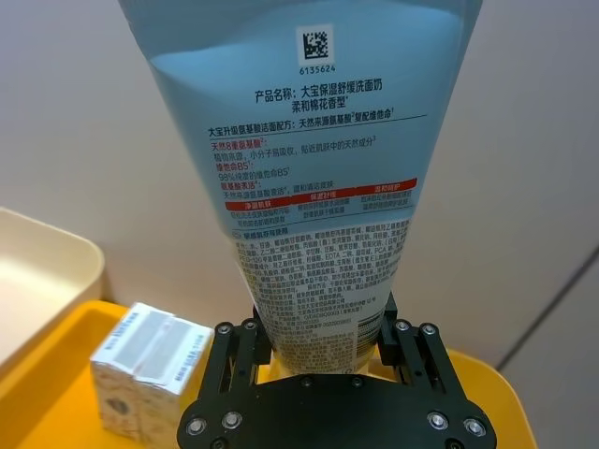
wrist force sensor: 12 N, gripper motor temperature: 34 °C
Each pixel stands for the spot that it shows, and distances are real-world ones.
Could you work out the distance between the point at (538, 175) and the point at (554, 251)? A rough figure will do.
approximately 63 mm
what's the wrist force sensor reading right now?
the wrist force sensor is reading 12 N.
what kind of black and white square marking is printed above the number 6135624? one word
barcode
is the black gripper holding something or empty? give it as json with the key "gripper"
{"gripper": "holding something"}
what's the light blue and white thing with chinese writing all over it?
a tube of face wash
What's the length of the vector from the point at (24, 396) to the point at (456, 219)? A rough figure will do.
approximately 354 mm
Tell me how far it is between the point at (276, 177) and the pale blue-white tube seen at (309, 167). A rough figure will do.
approximately 8 mm
